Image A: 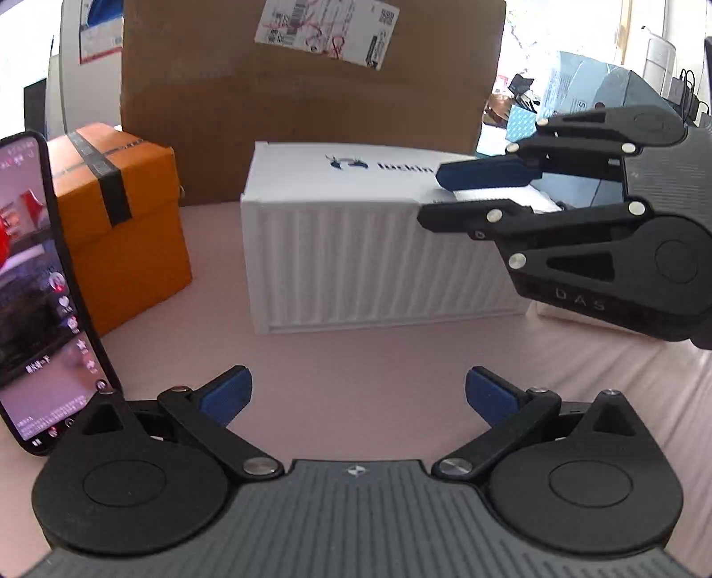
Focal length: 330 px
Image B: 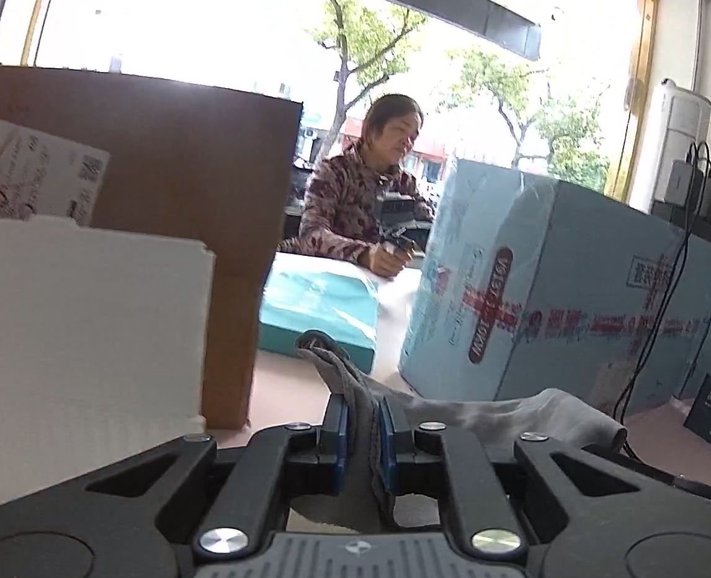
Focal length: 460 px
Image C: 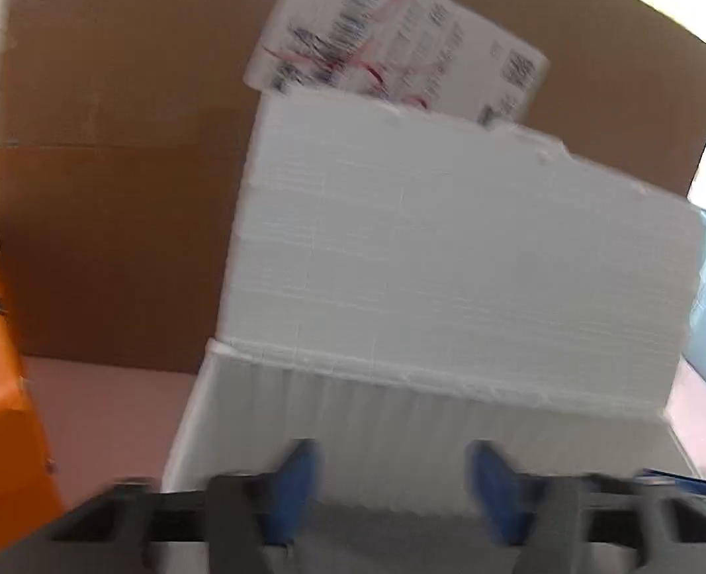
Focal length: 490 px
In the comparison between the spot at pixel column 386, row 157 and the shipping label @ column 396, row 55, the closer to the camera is the spot at pixel column 386, row 157.
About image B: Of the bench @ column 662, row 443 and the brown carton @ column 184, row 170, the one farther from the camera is the bench.
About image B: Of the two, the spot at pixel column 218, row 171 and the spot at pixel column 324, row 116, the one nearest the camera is the spot at pixel column 218, row 171.
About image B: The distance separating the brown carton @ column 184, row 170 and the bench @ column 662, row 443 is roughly 647 mm.
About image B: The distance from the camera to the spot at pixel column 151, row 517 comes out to 63 mm.
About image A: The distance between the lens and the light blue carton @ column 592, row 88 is 347 mm.
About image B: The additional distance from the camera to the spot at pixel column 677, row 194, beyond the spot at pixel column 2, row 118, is 297 mm.
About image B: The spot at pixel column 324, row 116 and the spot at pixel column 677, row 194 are 3346 mm apart.
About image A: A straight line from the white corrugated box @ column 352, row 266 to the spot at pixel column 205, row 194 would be 234 mm long.
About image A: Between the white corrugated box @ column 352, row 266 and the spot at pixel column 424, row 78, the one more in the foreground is the white corrugated box @ column 352, row 266.
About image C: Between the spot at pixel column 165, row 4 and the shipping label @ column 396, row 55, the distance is 109 mm.
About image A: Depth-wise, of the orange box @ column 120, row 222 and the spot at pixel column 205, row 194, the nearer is the orange box @ column 120, row 222.
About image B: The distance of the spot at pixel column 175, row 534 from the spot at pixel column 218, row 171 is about 280 mm.
